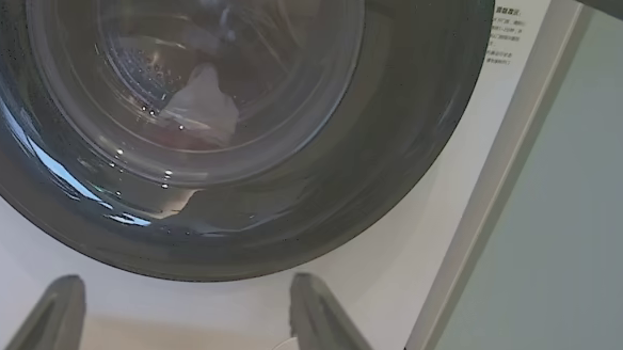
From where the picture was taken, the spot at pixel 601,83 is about 539 millimetres away.
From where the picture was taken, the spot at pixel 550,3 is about 501 millimetres away.
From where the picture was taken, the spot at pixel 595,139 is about 565 millimetres away.
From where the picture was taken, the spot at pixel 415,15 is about 460 millimetres away.
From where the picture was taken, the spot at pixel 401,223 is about 579 millimetres away.
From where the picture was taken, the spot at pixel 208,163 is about 527 millimetres away.
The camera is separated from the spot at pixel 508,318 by 668 millimetres.
